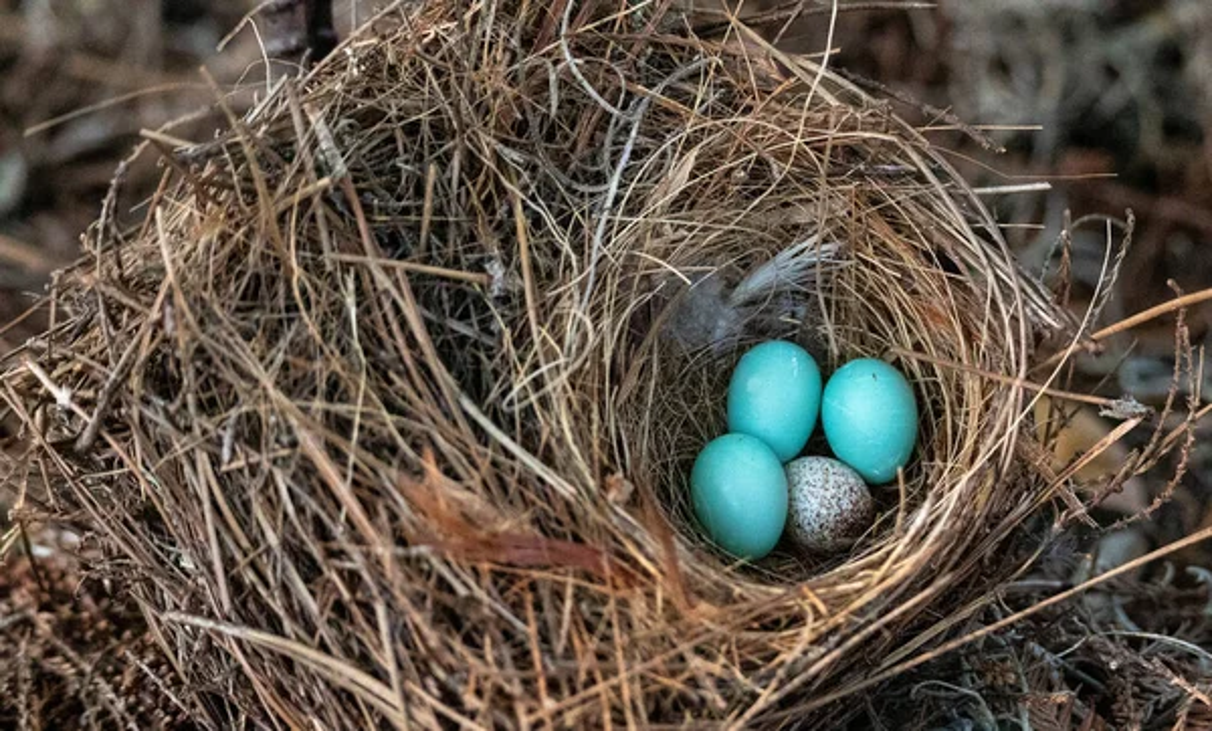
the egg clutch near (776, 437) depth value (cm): 30
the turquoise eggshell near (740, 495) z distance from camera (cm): 29
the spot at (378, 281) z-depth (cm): 27
